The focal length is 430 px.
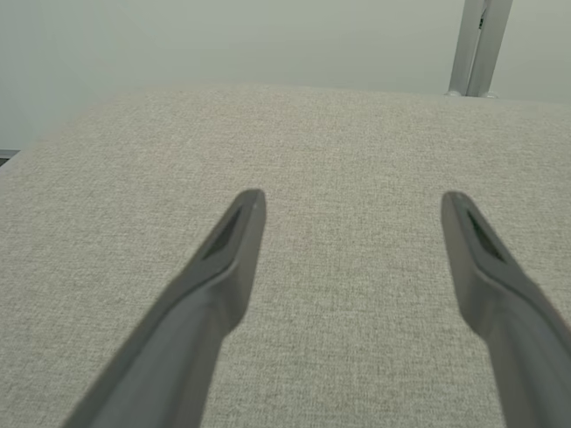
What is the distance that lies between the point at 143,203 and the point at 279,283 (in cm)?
11.6

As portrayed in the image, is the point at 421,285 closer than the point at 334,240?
Yes

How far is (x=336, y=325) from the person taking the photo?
0.688 ft

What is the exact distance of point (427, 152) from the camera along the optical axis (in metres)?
0.32

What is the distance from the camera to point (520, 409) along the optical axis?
6.1 centimetres

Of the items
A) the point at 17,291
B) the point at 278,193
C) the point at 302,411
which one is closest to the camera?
the point at 302,411

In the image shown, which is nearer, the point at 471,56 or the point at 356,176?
the point at 356,176

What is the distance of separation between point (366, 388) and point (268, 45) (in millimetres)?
637

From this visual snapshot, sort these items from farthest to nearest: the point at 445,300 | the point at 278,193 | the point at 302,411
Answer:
1. the point at 278,193
2. the point at 445,300
3. the point at 302,411

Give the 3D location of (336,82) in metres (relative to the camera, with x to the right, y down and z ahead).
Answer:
(0.090, -0.233, 0.735)

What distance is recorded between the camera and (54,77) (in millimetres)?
794

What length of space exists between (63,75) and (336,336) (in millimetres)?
781

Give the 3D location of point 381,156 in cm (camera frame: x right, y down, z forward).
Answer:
(7.3, -4.3, 31.3)

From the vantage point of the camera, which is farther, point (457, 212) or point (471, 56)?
point (471, 56)

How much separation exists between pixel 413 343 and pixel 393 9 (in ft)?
1.98

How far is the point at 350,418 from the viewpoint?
0.588ft

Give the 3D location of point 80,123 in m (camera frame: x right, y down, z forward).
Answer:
(-0.185, -0.083, 0.406)

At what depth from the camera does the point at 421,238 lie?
0.807 feet

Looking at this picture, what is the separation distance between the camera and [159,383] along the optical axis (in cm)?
6.8

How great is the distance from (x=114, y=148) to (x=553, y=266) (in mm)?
324

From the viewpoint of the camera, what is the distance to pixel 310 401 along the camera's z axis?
0.19m

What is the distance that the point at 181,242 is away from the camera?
26.0 centimetres

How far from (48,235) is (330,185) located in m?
0.18
